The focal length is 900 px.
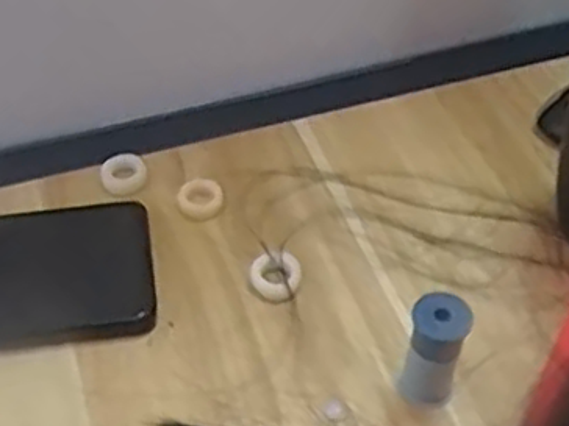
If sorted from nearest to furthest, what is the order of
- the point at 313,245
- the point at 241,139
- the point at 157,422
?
the point at 157,422 → the point at 313,245 → the point at 241,139

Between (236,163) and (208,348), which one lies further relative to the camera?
(236,163)

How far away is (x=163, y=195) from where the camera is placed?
17.38 inches

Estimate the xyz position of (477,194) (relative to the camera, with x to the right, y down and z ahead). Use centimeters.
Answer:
(9.5, -0.9, 45.6)

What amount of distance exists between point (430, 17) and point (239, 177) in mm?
152

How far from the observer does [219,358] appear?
0.384 metres

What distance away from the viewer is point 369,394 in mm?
377

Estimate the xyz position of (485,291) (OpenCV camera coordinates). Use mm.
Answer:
(90, 35, 415)

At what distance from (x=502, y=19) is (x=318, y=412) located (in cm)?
27.5

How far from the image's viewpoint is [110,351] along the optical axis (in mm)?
389

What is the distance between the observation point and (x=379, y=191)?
1.490ft

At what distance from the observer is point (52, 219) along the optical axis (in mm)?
429

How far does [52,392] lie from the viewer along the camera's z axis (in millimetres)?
370

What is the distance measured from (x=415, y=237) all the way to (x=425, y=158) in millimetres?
50

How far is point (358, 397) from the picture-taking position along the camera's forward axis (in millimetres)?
375

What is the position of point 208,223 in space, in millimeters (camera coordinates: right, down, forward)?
(-37, 5, 435)

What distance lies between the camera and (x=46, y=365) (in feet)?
1.255

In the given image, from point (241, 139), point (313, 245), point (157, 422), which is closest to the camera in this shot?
point (157, 422)

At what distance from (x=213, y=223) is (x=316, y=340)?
8.3cm

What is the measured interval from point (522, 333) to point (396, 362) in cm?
5.7

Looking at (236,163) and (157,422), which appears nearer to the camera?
(157,422)

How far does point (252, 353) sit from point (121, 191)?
0.377 ft

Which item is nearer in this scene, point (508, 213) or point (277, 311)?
point (277, 311)
